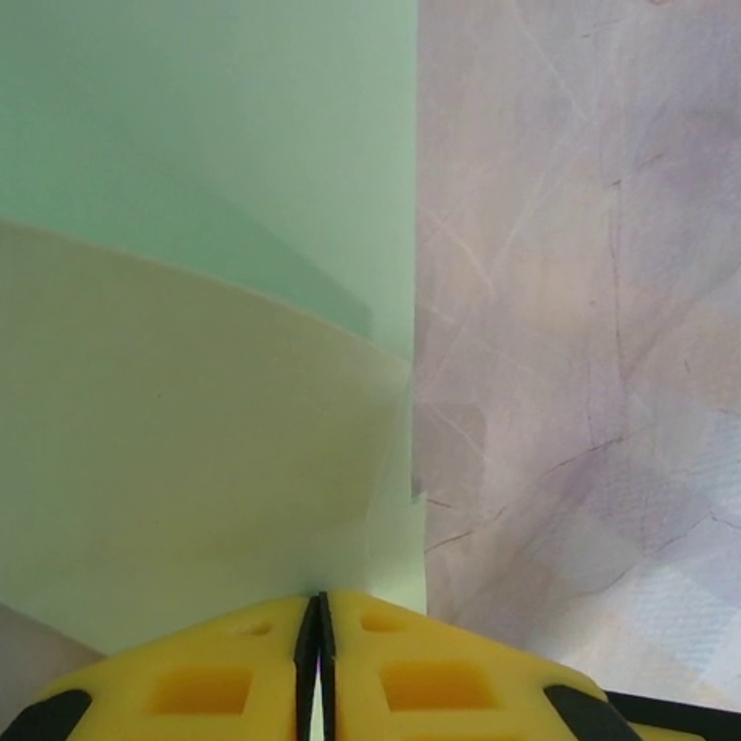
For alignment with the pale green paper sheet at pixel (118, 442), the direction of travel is left.
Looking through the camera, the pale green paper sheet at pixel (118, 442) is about 6.4 cm away.
